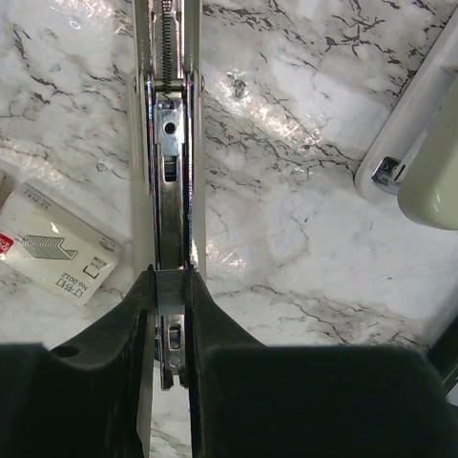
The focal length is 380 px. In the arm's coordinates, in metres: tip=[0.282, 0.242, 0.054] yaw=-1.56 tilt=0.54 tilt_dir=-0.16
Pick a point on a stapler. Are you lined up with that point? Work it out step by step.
Stapler: pixel (442, 123)
Where the gripper would land: (172, 279)
Gap right in the picture ≈ 0.104 m
Gap up in the picture ≈ 0.058 m
Picture right, in the arm's axes = (cos(yaw), sin(yaw)) = (cos(-1.56), sin(-1.56)) = (0.011, -1.000)
Picture up, in the arm's axes = (-sin(yaw), cos(yaw)) = (1.000, 0.011)
Move = gap right × picture right + gap up × picture up = 0.104 × (0.011, -1.000) + 0.058 × (1.000, 0.011) = (0.059, -0.103) m
Target = tip + move = (0.282, 0.242) + (0.059, -0.103) = (0.341, 0.139) m
Length of the move = √(0.059² + (-0.103)²) = 0.119 m
Lined up (within 0.02 m)? 0.119 ≥ 0.02, so no
